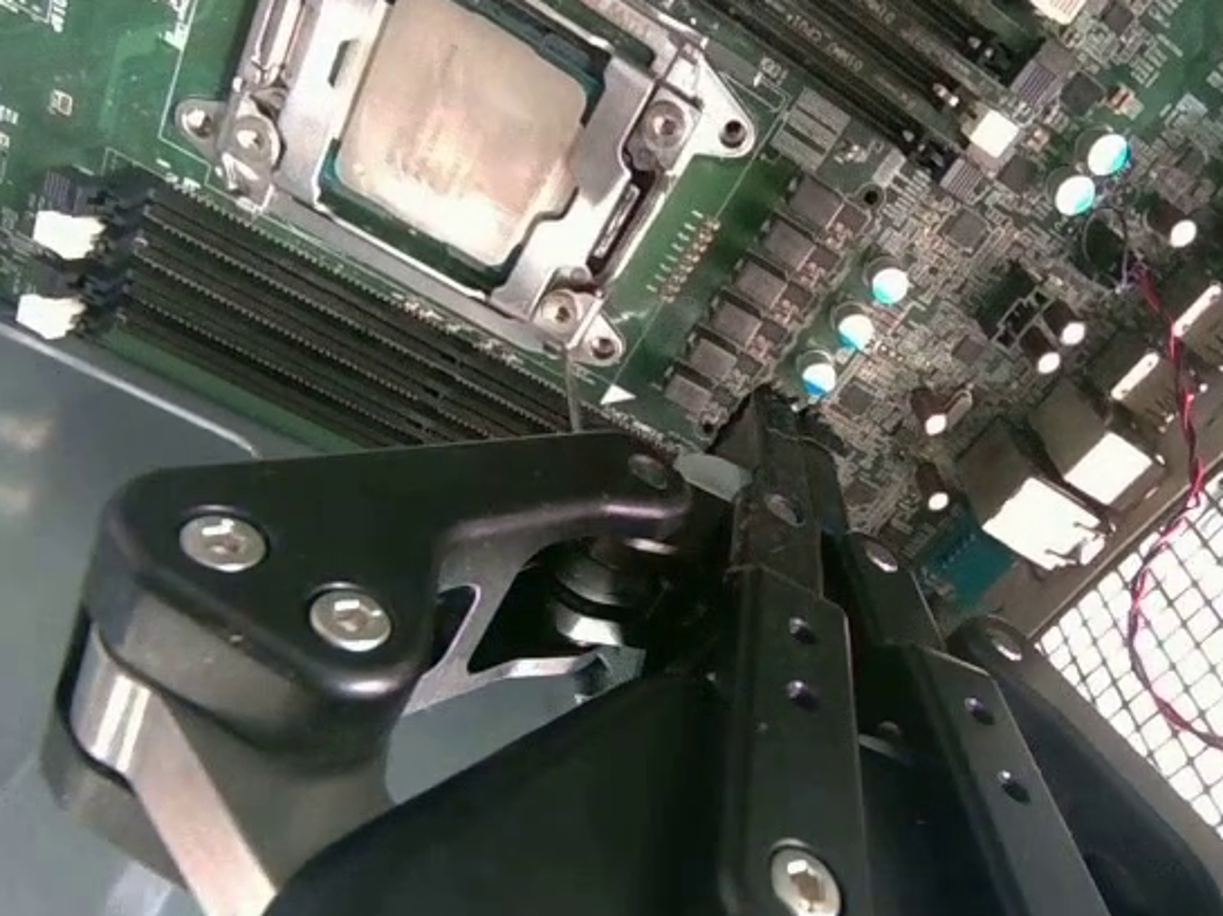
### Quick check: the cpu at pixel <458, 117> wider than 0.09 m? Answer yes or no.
No.

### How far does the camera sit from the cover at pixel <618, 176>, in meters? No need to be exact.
0.18

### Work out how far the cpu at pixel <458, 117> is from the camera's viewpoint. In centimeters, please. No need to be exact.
17

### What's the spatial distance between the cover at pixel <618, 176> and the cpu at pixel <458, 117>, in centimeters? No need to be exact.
3

